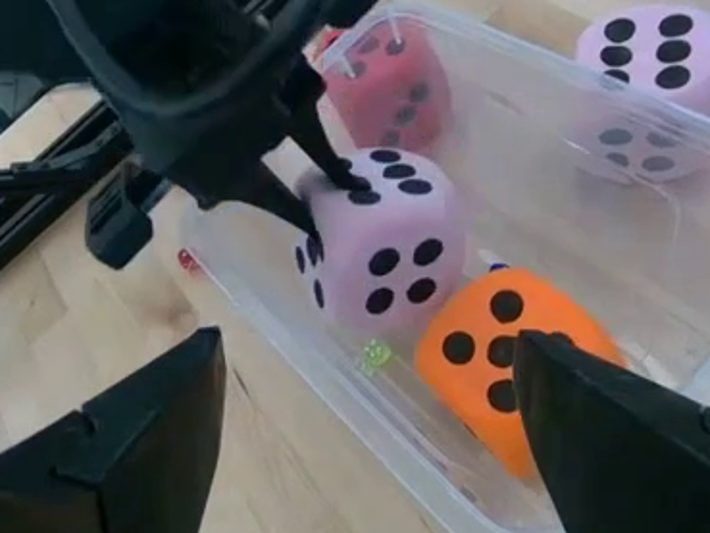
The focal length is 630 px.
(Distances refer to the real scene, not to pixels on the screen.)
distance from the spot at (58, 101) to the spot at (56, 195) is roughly 6.1 in
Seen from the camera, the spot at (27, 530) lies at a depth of 1.8 in.
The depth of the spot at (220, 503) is 16.5 in.
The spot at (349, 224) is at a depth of 11.1 in.
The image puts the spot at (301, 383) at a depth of 17.2 in.
